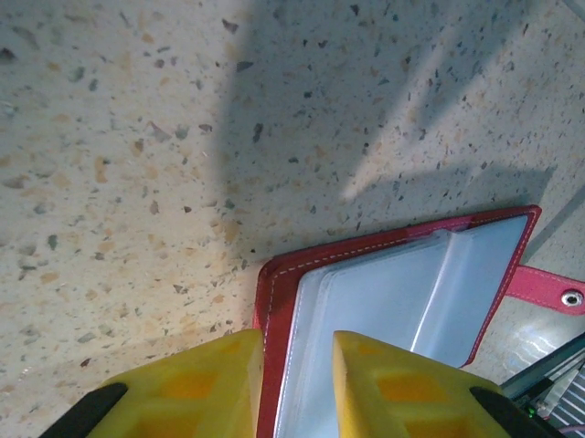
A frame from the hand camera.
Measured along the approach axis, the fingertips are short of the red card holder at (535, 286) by 10 centimeters.
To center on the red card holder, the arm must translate right.
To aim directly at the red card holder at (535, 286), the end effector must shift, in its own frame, down.
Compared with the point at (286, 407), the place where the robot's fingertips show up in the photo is higher.
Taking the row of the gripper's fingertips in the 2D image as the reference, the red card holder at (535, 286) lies above it.
